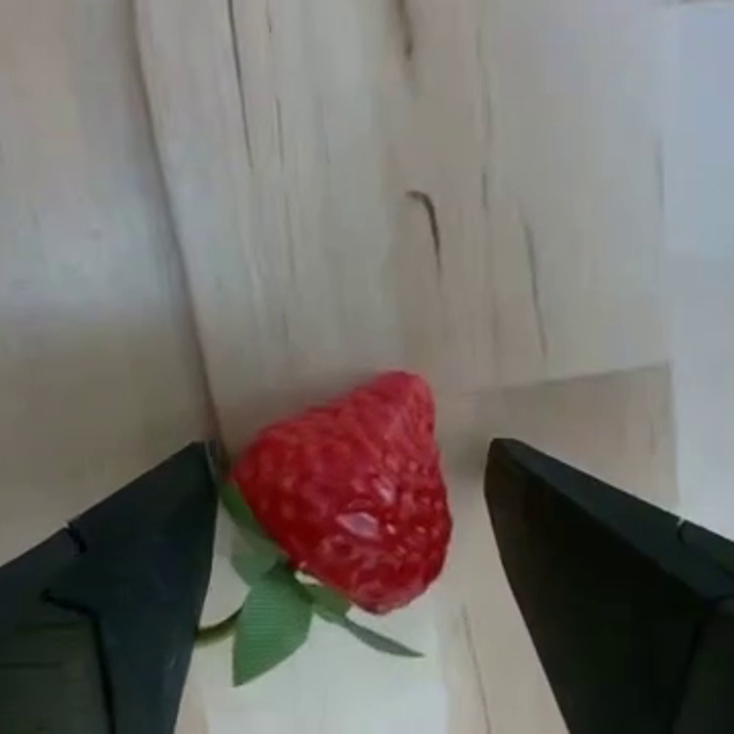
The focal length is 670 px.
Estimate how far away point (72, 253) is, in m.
0.104
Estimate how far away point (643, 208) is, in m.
0.105
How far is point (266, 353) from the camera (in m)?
0.107
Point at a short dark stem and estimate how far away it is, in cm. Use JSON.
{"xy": [215, 633], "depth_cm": 11.5}
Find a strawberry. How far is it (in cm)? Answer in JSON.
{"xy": [337, 478], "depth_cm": 9.4}
